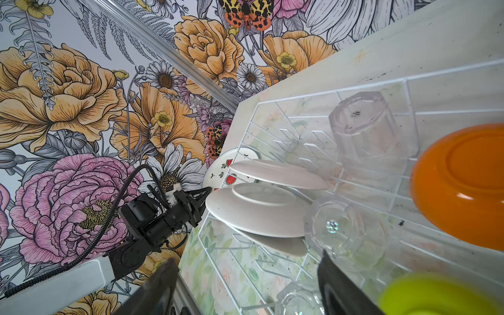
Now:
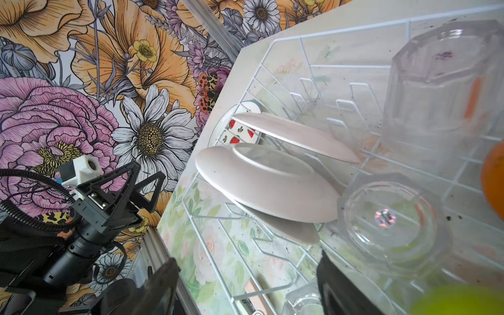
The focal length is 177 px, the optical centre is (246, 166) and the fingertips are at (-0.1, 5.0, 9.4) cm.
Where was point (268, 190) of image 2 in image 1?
[261, 217]
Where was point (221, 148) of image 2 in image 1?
[224, 190]
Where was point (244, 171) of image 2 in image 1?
[241, 205]
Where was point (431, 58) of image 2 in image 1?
[349, 116]
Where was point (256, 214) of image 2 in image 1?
[255, 237]
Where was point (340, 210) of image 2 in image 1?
[305, 225]
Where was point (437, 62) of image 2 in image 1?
[352, 118]
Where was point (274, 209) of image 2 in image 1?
[267, 231]
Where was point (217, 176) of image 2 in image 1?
[221, 211]
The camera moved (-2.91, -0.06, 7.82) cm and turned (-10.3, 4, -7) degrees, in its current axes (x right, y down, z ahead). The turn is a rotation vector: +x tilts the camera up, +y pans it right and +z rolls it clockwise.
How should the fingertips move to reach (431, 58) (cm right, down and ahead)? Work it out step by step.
In image 1: (349, 116)
Lens distortion: small
Without the rotation = (349, 116) rotated by (10.3, -4, 7) degrees = (346, 95)
Shift in x = 346 - 431 = -85 px
Pixels from centre = 346 - 246 = 100 px
Depth = (focal length * move right - pixels from centre * move ahead) / shift = (177 * (-2.91) - 100 * 7.82) / (-85) = (-515.07 - 782) / (-85) = -1297.07 / (-85) = 15.3 cm
Right of the camera ≈ 15.9 cm
Down from the camera ≈ -8.8 cm
Offset = (right, down, depth) - fingertips = (15.9, -8.8, 15.3) - (-0.1, 5.0, 9.4) = (16.0, -13.8, 5.9) cm
Would the fingertips close on that exact spot? no
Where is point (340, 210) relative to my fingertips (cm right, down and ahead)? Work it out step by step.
In image 1: (305, 225)
Lens distortion: small
Without the rotation = (305, 225) rotated by (10.3, -4, 7) degrees = (284, 196)
Shift in x = 284 - 340 = -56 px
Pixels from centre = 284 - 246 = 38 px
Depth = (focal length * move right - pixels from centre * move ahead) / shift = (177 * (-2.91) - 38 * 7.82) / (-56) = (-515.07 - 297.16) / (-56) = -812.23 / (-56) = 14.5 cm
Right of the camera ≈ 7.7 cm
Down from the camera ≈ 3.4 cm
Offset = (right, down, depth) - fingertips = (7.7, 3.4, 14.5) - (-0.1, 5.0, 9.4) = (7.8, -1.6, 5.1) cm
Would the fingertips close on that exact spot? no
